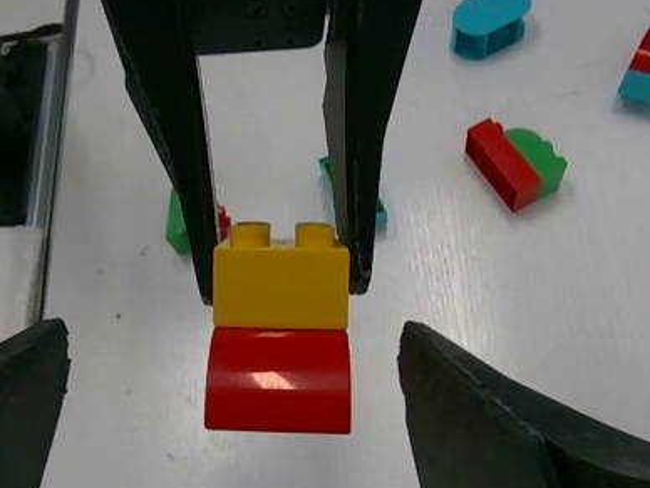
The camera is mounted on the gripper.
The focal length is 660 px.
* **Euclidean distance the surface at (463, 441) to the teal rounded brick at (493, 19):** 19.3 inches.
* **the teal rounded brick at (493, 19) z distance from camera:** 21.0 inches.
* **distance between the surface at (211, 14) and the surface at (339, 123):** 2.0 inches.
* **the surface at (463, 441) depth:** 4.1 inches.
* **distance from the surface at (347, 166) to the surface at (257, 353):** 1.9 inches.
